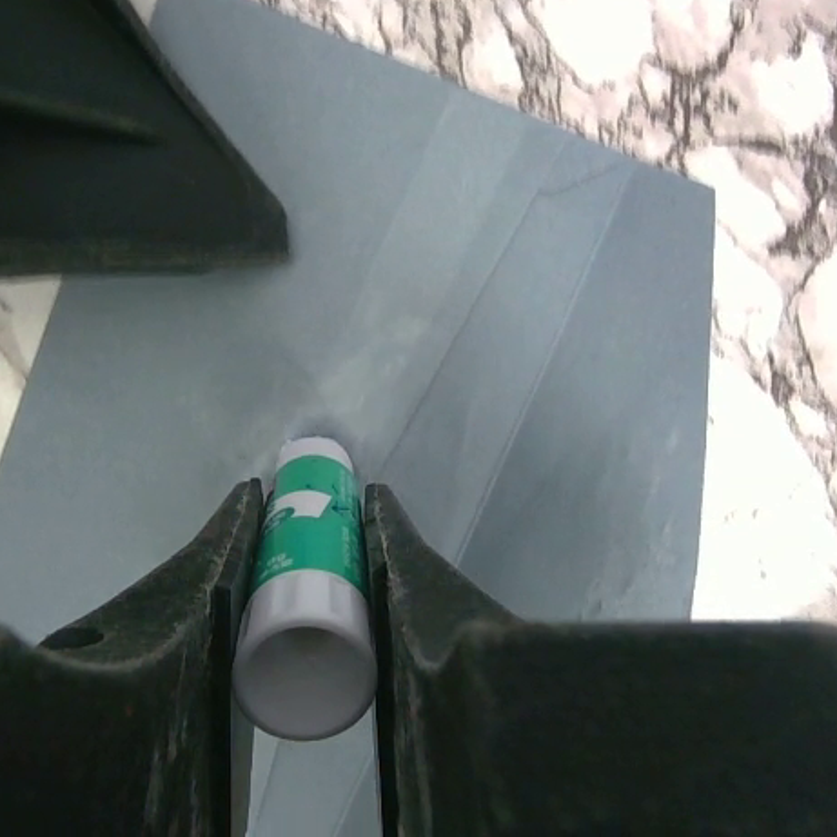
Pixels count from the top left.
* **the glue stick physical width:** 17 mm.
